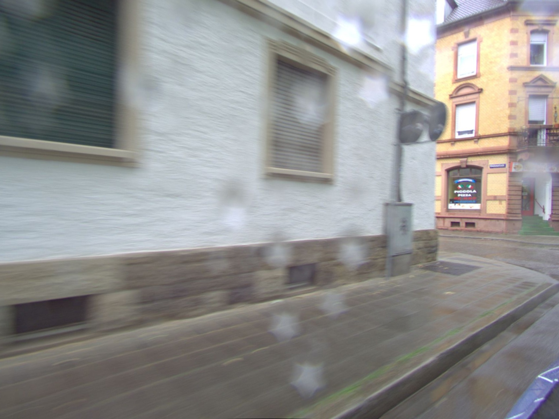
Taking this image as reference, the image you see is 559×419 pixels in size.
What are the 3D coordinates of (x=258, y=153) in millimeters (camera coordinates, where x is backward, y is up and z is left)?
(-4582, 714, 286)

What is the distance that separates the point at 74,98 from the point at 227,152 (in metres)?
1.69

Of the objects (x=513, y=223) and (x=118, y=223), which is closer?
(x=118, y=223)

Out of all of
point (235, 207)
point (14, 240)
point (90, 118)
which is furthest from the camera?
point (235, 207)

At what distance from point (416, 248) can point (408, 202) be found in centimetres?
148

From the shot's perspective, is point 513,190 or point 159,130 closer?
point 159,130

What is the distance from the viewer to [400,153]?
741 cm

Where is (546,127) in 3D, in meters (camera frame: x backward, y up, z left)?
(-18.40, 4.13, -13.92)

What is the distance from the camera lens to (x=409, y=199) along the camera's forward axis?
785cm

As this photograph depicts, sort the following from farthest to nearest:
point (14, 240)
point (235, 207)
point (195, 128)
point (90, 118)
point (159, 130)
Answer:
1. point (235, 207)
2. point (195, 128)
3. point (159, 130)
4. point (90, 118)
5. point (14, 240)

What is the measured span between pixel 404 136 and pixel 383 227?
1653 millimetres

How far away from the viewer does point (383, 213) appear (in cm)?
658

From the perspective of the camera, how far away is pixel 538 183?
19.1m

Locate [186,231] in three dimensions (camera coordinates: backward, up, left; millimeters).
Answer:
(-3925, -245, 1063)

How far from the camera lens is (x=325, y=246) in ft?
17.8

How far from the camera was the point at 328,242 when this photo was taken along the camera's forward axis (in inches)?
215

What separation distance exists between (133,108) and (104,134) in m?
0.38

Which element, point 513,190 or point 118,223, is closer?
point 118,223

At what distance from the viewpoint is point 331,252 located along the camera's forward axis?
5.49 m

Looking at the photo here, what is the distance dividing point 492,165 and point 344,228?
1666cm

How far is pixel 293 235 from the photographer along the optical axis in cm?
503

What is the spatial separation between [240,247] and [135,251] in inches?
51.6

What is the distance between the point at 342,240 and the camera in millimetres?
5613
